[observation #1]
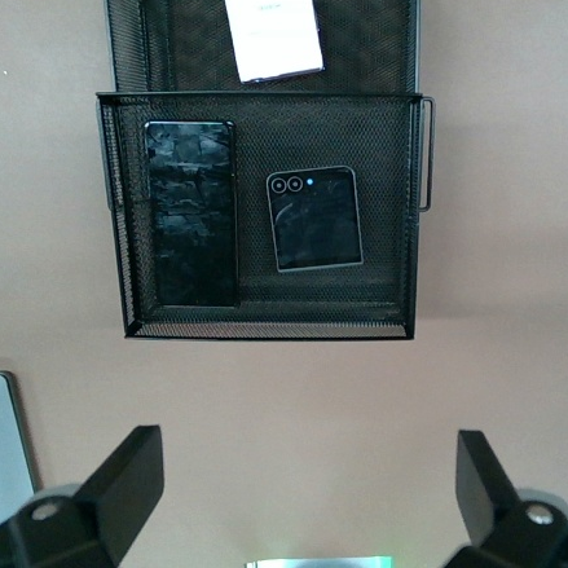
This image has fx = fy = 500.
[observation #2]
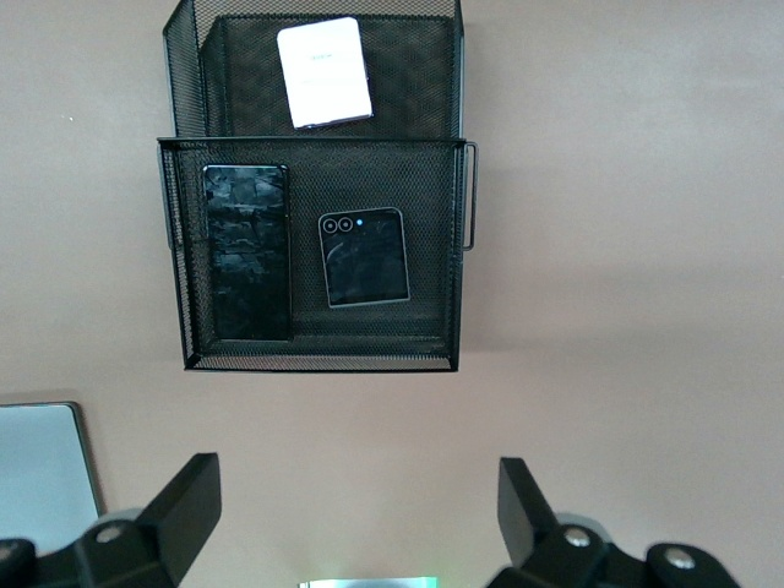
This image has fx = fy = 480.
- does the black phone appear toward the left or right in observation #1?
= left
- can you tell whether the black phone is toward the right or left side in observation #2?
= left
